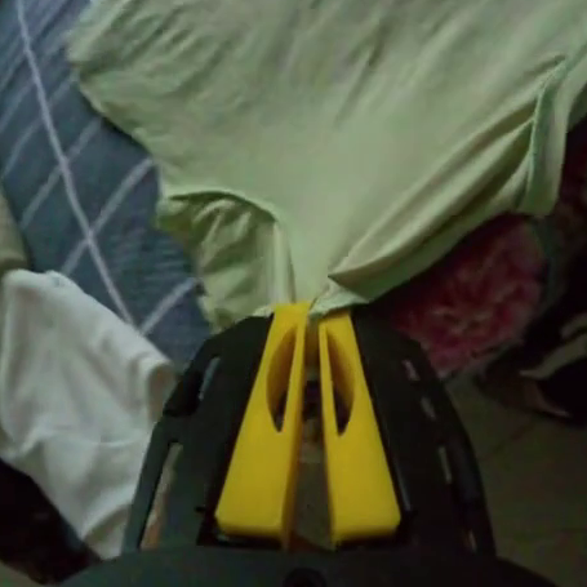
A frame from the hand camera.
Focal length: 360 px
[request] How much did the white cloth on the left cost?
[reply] The photo can't tell me what the white cloth cost.
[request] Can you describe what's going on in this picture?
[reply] A black gripper with two yellow fingers is pinching a piece of pale green fabric that looks like a garment. The fabric is spread over a blue-grey surface with a pattern of pale crossing lines, and a white cloth lies to the left. Something pinkish-red shows on the right, and the scene is rather dim.
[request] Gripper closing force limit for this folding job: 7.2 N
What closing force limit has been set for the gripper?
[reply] The gripper's closing force limit is 7.2 N.
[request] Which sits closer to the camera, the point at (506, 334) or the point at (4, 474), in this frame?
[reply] the point at (506, 334)
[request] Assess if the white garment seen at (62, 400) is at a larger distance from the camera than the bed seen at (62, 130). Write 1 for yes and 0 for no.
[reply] 0
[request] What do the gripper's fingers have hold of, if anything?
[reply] The edge of a light green cloth
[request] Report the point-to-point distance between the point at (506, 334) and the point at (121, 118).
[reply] roughly 0.604 m
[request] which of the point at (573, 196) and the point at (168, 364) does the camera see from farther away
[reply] the point at (168, 364)
